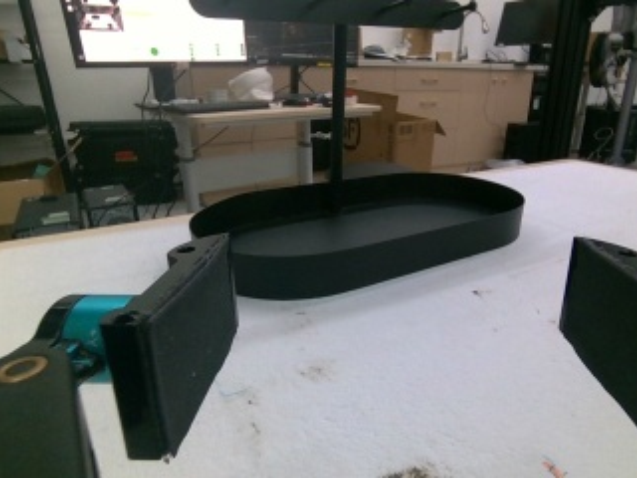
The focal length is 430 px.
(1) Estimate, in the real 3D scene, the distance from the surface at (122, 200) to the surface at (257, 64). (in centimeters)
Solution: About 77.2 cm.
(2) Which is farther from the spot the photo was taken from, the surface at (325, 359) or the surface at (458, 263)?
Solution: The surface at (458, 263).
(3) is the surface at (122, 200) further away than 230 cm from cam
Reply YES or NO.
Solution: NO.
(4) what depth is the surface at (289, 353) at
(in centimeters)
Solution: About 22.6 cm.
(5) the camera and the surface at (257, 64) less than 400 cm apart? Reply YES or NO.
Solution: YES.
